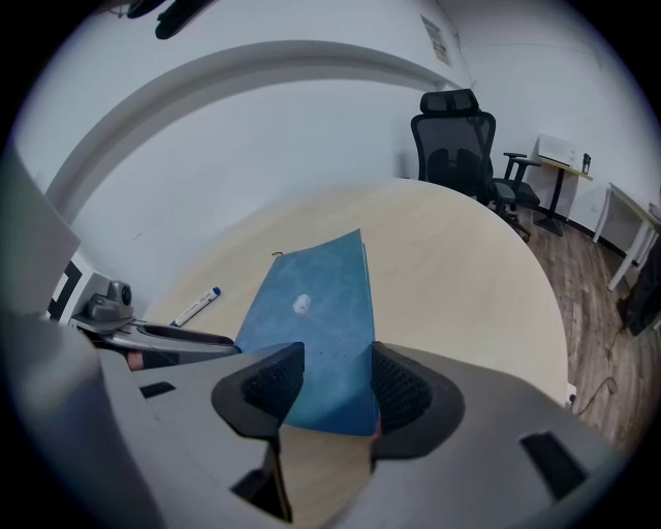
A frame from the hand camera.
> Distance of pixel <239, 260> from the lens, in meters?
0.325 m or so.
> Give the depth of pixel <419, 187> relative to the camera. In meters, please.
The depth is 0.362 m.
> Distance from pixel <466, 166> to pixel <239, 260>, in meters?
It comes to 1.228 m.
